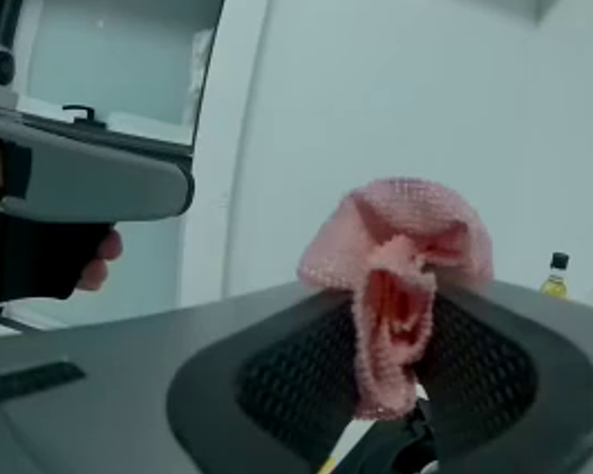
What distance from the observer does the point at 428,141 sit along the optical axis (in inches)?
37.99

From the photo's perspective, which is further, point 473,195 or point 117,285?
point 117,285

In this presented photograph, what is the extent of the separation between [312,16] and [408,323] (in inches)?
37.30

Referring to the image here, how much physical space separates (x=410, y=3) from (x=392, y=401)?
3.491 feet

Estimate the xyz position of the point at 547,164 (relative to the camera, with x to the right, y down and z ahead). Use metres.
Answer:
(0.792, -0.183, 0.879)

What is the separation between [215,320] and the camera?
88mm

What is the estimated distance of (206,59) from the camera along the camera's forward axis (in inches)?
43.45

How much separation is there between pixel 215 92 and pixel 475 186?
85.8cm

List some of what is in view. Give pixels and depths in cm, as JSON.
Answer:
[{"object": "bunched cloth", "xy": [394, 256], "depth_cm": 10.3}]

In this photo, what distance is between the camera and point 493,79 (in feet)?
2.974

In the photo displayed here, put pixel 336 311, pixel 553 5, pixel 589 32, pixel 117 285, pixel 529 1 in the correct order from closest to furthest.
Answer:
pixel 336 311 → pixel 589 32 → pixel 553 5 → pixel 529 1 → pixel 117 285

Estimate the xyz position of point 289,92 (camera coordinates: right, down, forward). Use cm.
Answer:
(-3.2, -38.8, 89.0)

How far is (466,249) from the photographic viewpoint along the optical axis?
0.328 feet

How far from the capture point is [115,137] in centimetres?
114.1

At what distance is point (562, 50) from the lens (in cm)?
73.8

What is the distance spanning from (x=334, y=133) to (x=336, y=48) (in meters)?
0.248

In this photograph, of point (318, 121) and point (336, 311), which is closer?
point (336, 311)

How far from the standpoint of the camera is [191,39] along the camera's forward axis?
42.96 inches
